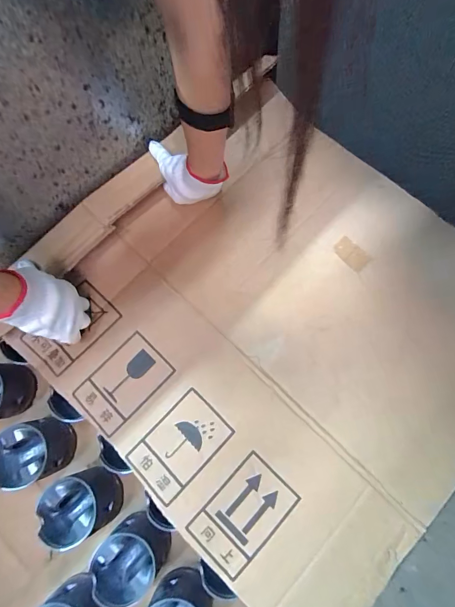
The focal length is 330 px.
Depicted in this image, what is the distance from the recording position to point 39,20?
13.79 inches

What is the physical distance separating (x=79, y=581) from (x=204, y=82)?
0.679m

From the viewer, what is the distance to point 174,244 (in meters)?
0.580

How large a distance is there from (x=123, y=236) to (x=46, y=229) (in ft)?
0.360

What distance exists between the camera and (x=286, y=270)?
51.9cm

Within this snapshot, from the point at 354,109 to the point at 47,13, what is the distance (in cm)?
42.6

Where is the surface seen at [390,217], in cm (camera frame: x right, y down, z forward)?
(28.2, -14.8, 53.0)

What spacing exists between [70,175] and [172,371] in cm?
32.0

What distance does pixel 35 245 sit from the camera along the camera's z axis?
0.543 metres

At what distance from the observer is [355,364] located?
458mm

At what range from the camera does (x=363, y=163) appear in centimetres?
57.0

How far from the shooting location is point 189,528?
1.471 ft

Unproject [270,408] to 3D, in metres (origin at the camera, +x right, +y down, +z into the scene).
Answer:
(0.066, 0.151, 0.470)

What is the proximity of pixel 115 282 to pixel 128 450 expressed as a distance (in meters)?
0.258

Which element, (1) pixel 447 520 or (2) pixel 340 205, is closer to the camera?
(1) pixel 447 520

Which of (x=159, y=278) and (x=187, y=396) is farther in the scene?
(x=159, y=278)

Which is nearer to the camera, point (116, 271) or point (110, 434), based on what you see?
point (110, 434)

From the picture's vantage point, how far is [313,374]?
46.8 cm

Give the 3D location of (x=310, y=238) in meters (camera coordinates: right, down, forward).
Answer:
(0.143, -0.109, 0.534)

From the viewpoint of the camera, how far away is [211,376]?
0.495 meters

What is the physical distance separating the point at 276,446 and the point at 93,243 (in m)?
0.409
